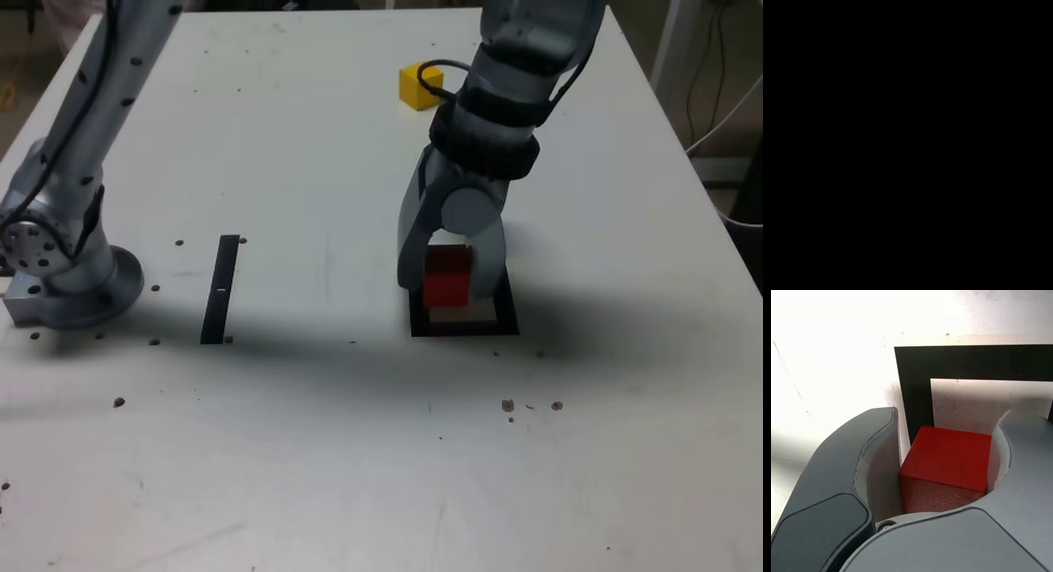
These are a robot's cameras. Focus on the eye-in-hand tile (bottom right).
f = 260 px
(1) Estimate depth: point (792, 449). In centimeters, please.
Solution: It's about 22.8 centimeters away.
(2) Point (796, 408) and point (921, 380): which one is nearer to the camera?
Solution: Point (921, 380) is nearer.
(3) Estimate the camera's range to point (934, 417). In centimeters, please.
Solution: Estimated at 16.1 centimeters.
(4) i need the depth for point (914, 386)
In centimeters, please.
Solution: About 15.0 centimeters.
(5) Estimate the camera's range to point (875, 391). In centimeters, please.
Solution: It's about 16.0 centimeters away.
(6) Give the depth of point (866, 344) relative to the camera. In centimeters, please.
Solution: Looks like 14.1 centimeters.
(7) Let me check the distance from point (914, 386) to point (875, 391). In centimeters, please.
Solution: Best guess: 2.6 centimeters.
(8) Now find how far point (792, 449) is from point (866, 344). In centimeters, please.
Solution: It's about 13.5 centimeters.
